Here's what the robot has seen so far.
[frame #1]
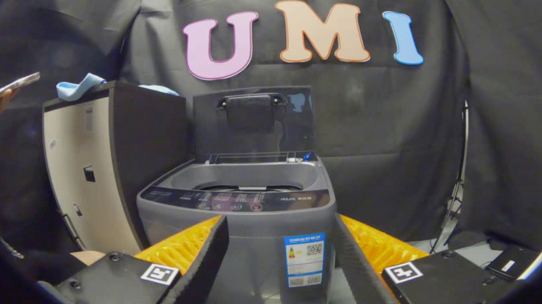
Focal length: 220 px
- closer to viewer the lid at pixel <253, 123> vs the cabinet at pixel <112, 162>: the cabinet
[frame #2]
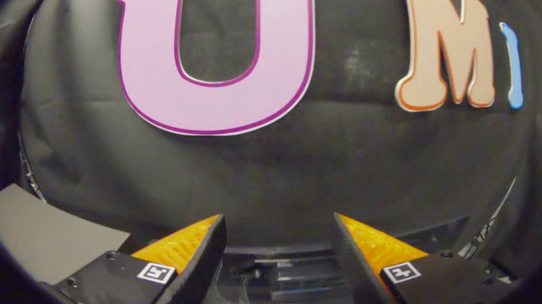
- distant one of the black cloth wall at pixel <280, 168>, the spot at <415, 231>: the spot at <415, 231>
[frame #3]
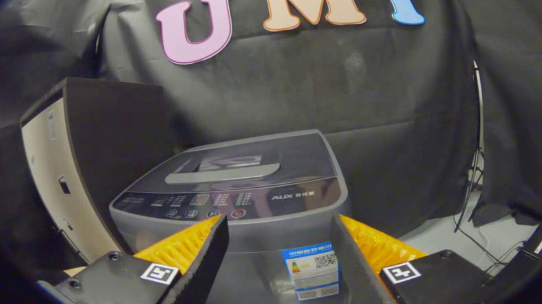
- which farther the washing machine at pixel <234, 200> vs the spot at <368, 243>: the washing machine at pixel <234, 200>
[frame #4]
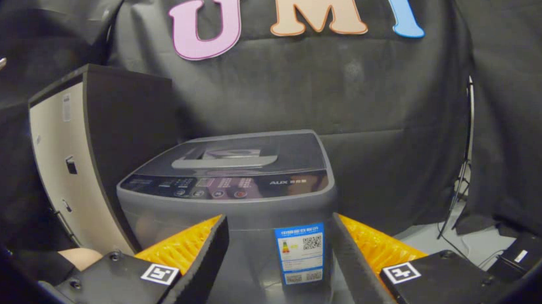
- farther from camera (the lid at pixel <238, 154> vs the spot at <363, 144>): the spot at <363, 144>
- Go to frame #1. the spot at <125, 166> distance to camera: 32 centimetres
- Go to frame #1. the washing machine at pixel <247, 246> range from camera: 28 centimetres
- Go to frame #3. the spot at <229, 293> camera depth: 22 centimetres
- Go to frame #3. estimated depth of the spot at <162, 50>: 61 centimetres
